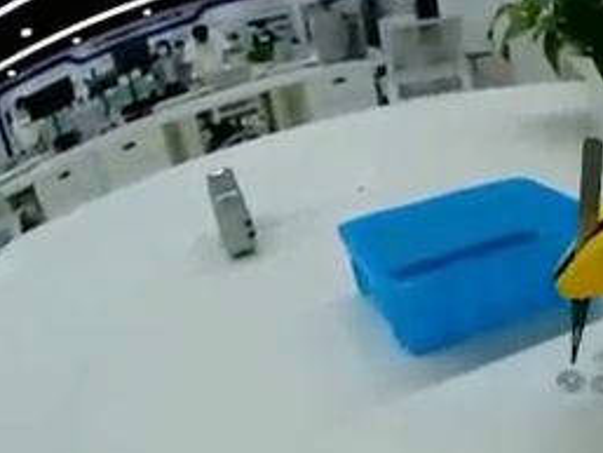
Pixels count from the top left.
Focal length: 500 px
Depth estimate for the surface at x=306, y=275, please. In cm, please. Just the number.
42.5

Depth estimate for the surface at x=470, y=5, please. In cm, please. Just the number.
311.0

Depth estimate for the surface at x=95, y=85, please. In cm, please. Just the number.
531.0

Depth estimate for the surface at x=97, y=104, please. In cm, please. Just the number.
505.0

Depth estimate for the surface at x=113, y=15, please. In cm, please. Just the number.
524.0

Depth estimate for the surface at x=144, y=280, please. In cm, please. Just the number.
52.1

